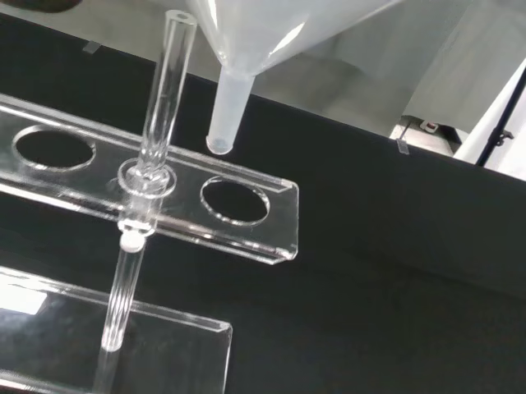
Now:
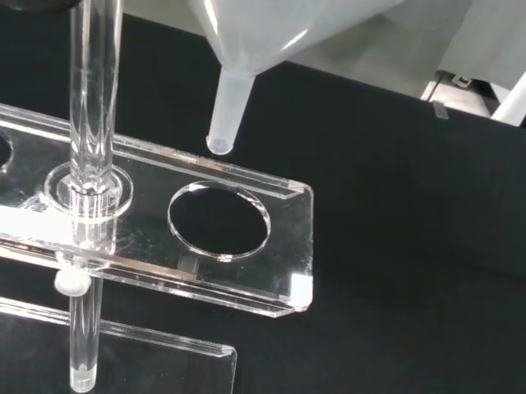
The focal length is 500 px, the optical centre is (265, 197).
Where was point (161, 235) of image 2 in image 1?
[197, 207]
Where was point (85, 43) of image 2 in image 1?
[164, 77]
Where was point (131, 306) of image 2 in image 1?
[146, 290]
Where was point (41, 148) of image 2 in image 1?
[111, 150]
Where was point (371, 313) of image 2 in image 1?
[341, 304]
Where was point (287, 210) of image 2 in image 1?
[280, 198]
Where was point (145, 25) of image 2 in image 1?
[150, 66]
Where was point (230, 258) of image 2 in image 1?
[243, 223]
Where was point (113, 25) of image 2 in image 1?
[180, 69]
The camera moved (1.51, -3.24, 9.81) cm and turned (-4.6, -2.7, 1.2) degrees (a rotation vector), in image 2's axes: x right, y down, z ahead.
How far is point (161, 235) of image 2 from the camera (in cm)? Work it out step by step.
Match in image 1: (197, 207)
Lens distortion: small
Without the rotation = (197, 207) rotated by (4.6, 2.7, -1.2) degrees = (221, 168)
Parallax in y = 168 - 235 = -67 px
Pixels from centre = 168 - 197 = -29 px
Depth = (focal length * move down - pixels from centre * move ahead) / parallax = (500 * (-3.24) - (-29) * 9.81) / (-67) = (-1620 - (-284.49)) / (-67) = -1335.51 / (-67) = 19.9 cm
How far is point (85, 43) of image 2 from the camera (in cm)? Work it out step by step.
Match in image 1: (164, 77)
Lens distortion: small
Without the rotation = (164, 77) rotated by (4.6, 2.7, -1.2) degrees = (183, 37)
Parallax in x = 183 - 85 = 98 px
Pixels from centre = 183 - 265 = -82 px
Depth = (focal length * move right - pixels from centre * move ahead) / parallax = (500 * 1.51 - (-82) * 9.81) / 98 = (755 - (-804.42)) / 98 = 1559.42 / 98 = 15.9 cm
